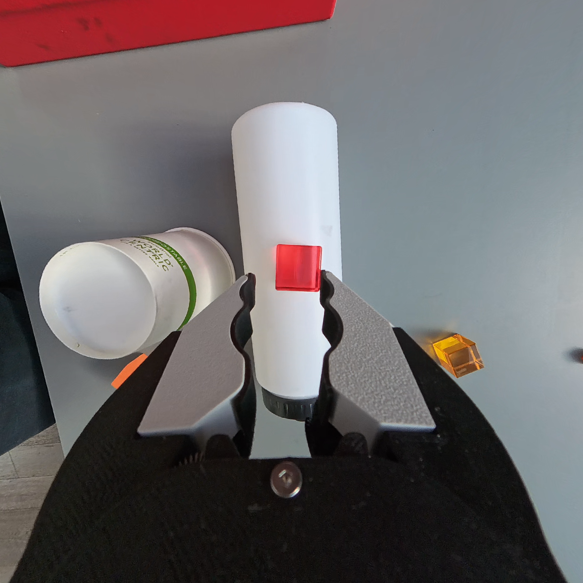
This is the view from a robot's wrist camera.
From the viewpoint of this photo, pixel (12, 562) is 49.7 inches away.
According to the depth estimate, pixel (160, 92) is 8.6 inches from the camera.
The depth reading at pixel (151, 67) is 8.5 inches.
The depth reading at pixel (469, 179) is 8.6 inches.
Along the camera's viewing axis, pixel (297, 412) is 7.3 inches out.
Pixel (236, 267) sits 9.4 inches from the camera.
